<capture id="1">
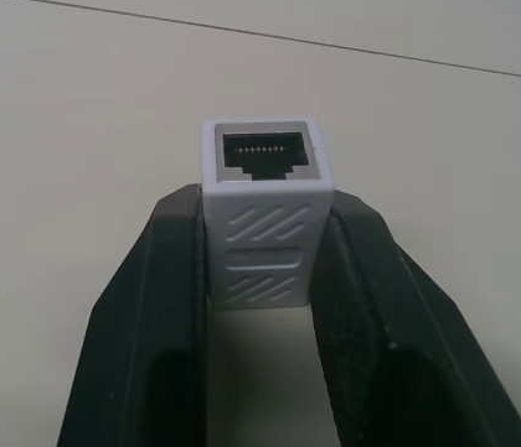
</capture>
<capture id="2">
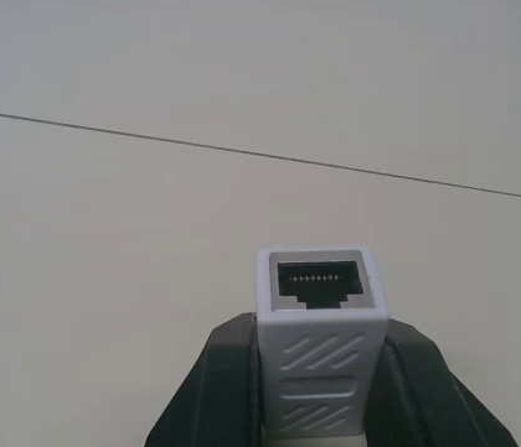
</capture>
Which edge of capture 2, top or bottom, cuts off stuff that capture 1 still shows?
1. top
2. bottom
2
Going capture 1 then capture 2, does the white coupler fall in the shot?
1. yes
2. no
1
